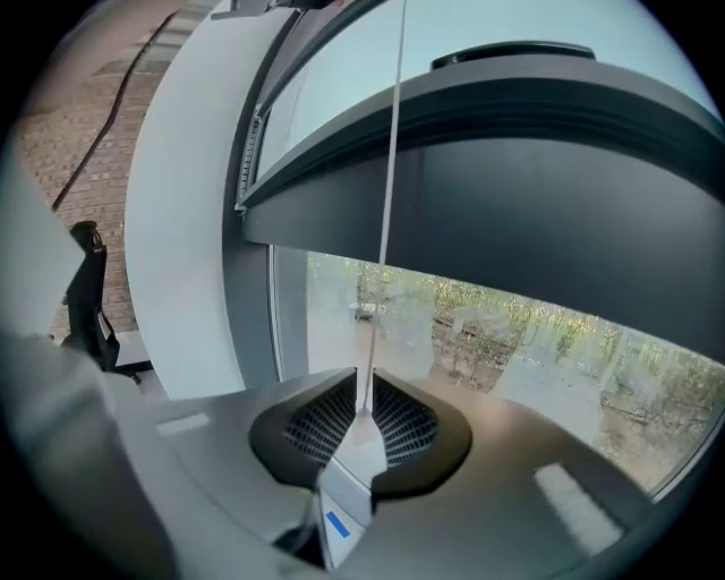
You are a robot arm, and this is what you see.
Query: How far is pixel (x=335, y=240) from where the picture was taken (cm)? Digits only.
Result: 11.9
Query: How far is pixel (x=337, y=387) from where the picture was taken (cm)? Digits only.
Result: 8.2
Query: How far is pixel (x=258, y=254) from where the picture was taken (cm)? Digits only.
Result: 36.9
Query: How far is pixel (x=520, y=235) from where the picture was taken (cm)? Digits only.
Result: 4.8
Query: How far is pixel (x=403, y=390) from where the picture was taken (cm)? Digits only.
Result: 7.5
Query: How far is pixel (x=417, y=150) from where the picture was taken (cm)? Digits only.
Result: 6.7
